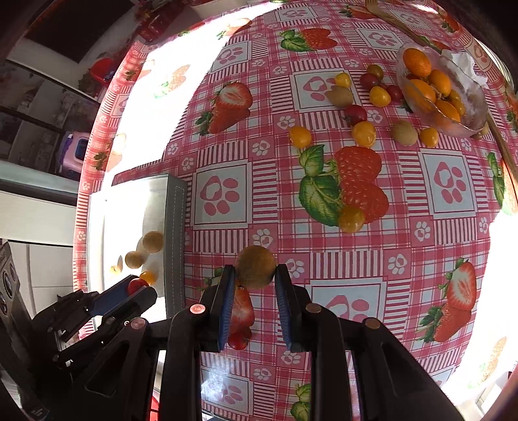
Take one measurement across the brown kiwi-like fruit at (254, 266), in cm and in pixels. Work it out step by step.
Real size ≈ 2.8 cm
Endpoints: (247, 288), (262, 246)
Apparent size = sqrt((262 - 247)^2 + (288 - 246)^2) = 45 px
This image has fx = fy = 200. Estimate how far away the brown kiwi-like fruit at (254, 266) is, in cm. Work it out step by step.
Distance from the camera = focal length * real size / apparent size = 200 * 2.8 / 45 = 12.4 cm
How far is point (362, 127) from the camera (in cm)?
14.6
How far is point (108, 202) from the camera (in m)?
0.287
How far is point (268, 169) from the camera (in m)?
0.194
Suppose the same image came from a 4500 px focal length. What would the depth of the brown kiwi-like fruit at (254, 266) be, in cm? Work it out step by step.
Distance from the camera = focal length * real size / apparent size = 4500 * 2.8 / 45 = 280.0 cm
